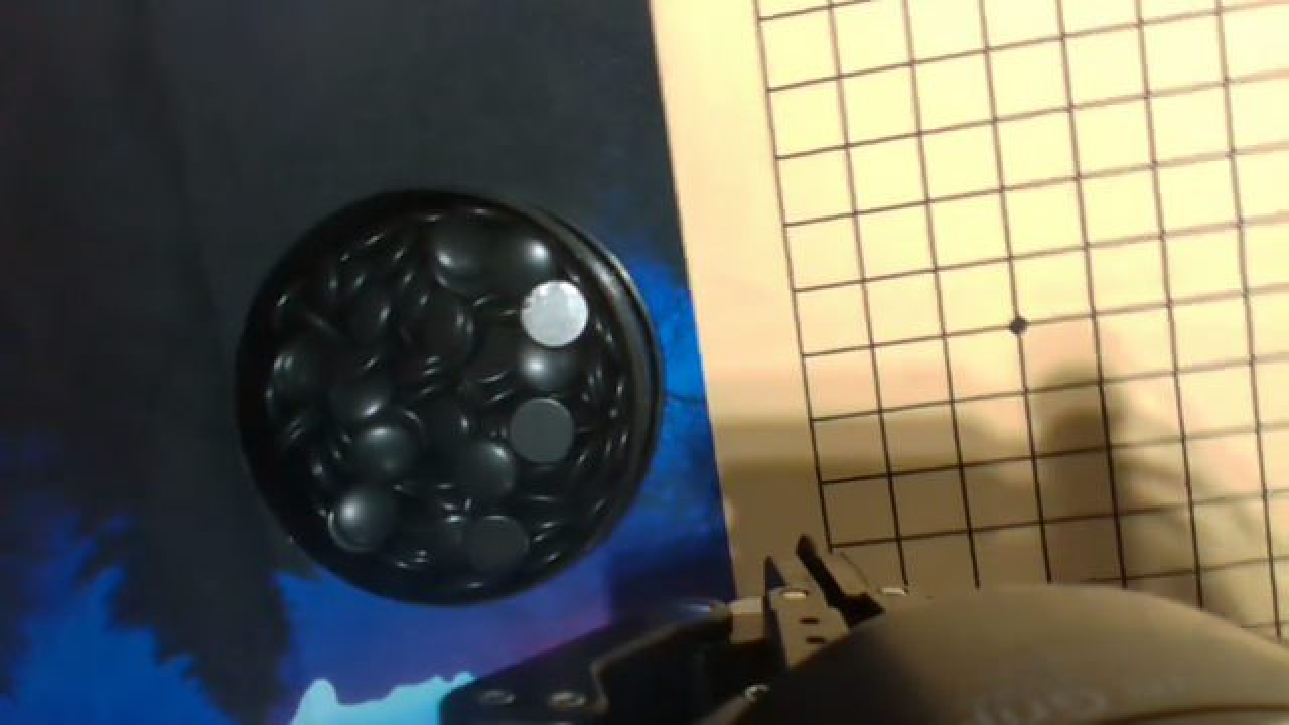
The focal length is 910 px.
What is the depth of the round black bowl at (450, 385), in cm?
28.7
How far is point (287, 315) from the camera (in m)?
0.29
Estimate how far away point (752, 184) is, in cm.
30.9
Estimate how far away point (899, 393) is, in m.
0.31
